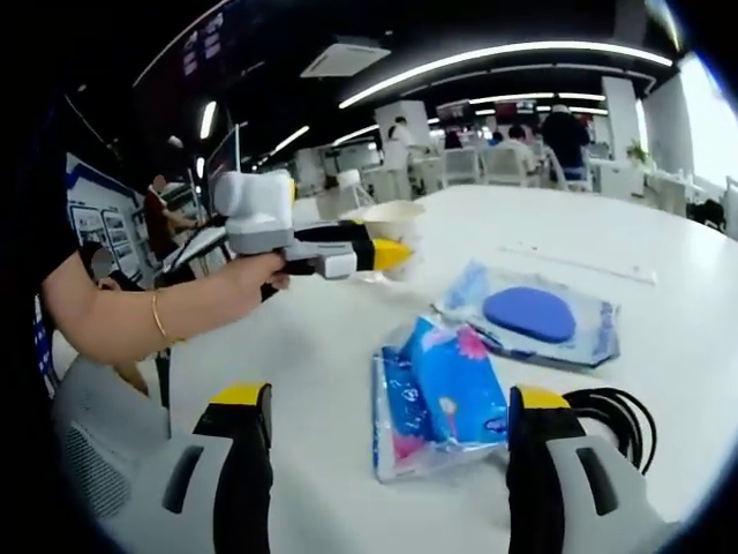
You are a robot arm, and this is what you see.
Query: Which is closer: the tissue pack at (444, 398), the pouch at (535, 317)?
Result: The tissue pack.
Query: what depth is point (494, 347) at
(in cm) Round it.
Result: 21 centimeters.
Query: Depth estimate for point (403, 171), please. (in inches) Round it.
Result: 131 inches.
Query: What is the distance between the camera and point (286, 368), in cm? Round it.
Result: 26 centimeters.
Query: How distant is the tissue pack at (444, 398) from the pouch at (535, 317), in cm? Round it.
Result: 13 centimeters.
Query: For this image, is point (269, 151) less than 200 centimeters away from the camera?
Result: No.
